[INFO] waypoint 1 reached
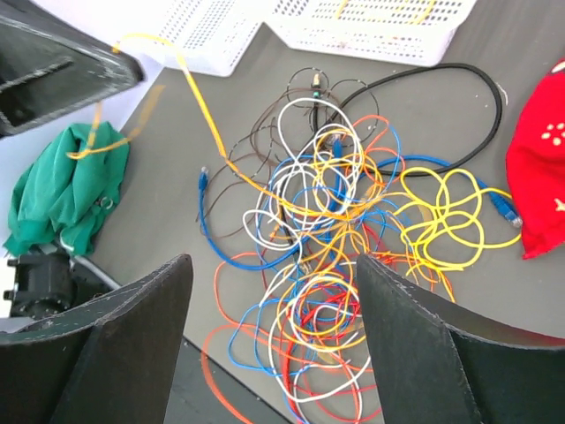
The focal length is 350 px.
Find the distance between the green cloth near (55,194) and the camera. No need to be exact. 600 millimetres
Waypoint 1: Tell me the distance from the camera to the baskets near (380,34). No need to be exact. 466 millimetres
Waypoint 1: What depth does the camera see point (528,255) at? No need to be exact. 364 millimetres
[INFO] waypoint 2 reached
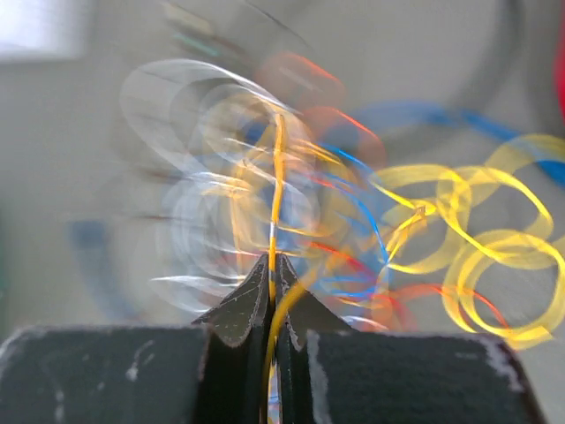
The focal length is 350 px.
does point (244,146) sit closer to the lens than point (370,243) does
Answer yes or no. no
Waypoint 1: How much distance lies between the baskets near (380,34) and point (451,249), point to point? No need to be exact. 300 millimetres
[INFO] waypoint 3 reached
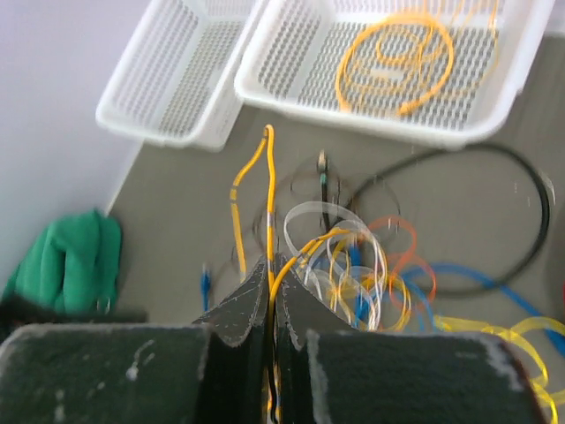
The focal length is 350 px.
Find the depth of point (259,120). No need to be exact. 588 millimetres
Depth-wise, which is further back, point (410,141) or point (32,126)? point (32,126)
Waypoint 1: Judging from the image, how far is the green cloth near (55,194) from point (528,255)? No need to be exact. 705 millimetres
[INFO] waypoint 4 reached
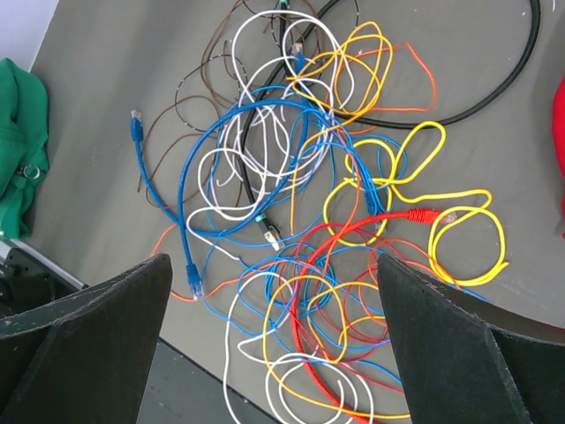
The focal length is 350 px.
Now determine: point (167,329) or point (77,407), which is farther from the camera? point (167,329)
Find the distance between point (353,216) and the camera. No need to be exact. 360 millimetres
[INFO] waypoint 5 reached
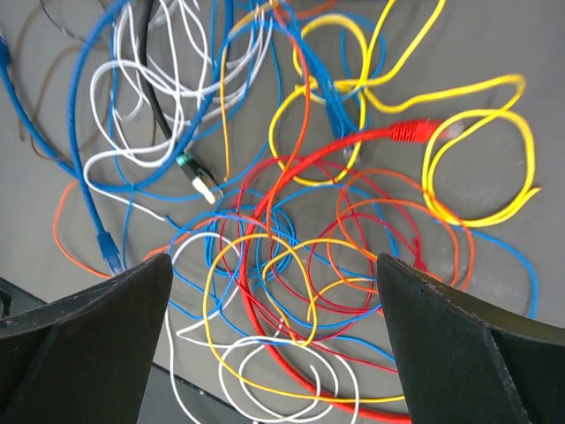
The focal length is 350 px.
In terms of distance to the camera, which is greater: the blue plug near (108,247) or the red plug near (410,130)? the blue plug
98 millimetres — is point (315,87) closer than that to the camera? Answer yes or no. no
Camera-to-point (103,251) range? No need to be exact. 291 millimetres
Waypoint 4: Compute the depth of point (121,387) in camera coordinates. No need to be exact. 102 millimetres
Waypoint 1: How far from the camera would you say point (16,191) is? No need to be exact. 658 millimetres
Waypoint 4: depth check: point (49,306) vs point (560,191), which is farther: point (560,191)
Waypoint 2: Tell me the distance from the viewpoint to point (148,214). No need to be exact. 404 millimetres
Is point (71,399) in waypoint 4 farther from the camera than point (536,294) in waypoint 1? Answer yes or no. no
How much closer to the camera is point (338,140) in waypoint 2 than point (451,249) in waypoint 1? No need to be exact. 93 millimetres
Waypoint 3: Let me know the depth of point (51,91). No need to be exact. 607 millimetres
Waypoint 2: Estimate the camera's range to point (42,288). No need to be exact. 469 millimetres
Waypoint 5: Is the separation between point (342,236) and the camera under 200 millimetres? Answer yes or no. no
